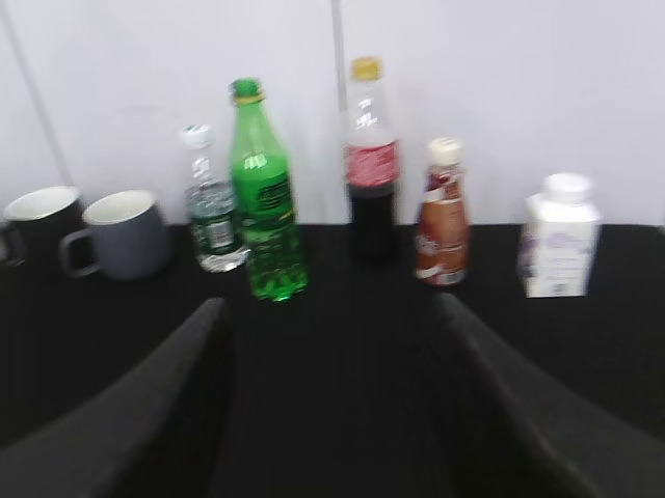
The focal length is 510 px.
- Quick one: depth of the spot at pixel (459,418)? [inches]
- Approx. 4 inches
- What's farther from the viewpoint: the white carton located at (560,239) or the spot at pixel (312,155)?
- The spot at pixel (312,155)
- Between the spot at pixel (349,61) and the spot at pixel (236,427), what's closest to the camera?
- The spot at pixel (236,427)
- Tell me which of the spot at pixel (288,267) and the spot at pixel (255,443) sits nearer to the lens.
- The spot at pixel (255,443)
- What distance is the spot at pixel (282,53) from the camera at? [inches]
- Approx. 22 inches
